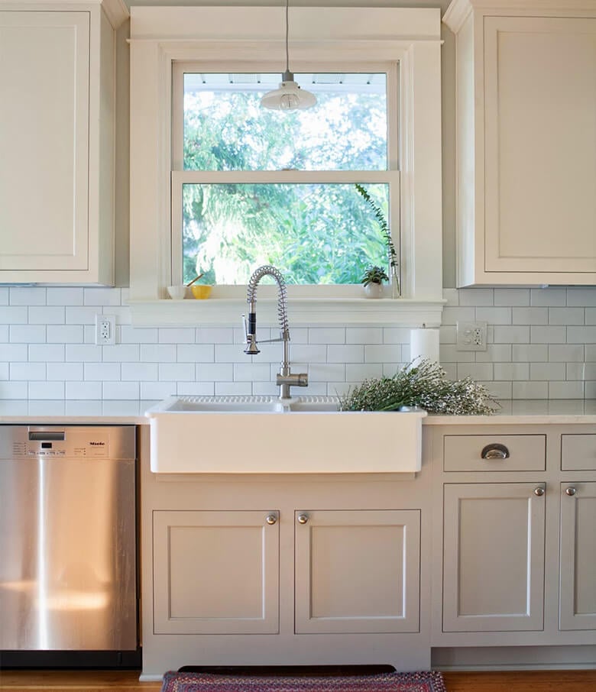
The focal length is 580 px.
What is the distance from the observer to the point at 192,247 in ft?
8.25

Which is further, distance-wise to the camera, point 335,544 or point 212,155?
point 212,155

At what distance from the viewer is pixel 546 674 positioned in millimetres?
2029

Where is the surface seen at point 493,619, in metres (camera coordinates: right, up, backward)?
(0.66, -0.93, -1.95)

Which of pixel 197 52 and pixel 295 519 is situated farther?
pixel 197 52

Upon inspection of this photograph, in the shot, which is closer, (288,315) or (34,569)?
(34,569)

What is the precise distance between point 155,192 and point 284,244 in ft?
1.91

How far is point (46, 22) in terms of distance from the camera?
85.2 inches

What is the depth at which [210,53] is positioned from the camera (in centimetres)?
245

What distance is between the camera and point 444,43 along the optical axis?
2.46m

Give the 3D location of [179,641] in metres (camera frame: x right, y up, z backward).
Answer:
(-0.39, -0.99, -1.93)

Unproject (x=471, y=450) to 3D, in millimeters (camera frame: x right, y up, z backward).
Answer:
(581, -350, -1937)

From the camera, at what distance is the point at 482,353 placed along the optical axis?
8.18 ft

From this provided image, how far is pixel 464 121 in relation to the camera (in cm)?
235

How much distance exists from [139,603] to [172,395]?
0.82 meters

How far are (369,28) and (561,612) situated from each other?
236cm

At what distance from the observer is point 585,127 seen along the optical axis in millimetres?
2215

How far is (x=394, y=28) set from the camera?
2.42 metres

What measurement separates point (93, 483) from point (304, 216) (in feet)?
4.56

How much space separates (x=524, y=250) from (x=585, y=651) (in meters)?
1.48

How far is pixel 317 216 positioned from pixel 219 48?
81 cm
